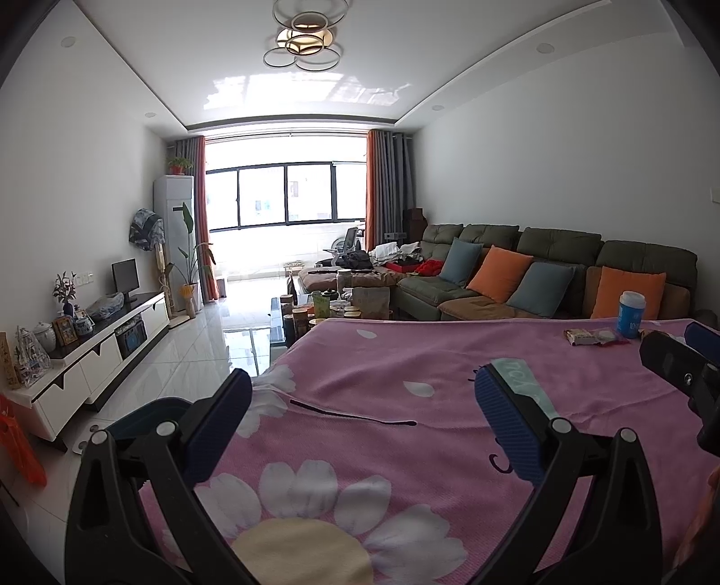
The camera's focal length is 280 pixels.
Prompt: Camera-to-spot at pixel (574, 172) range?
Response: 1.33 m

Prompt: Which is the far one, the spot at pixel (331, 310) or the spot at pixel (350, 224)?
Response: the spot at pixel (350, 224)

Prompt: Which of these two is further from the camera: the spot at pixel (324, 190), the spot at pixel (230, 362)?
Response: the spot at pixel (324, 190)

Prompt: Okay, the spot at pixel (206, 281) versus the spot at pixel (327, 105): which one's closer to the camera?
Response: the spot at pixel (327, 105)

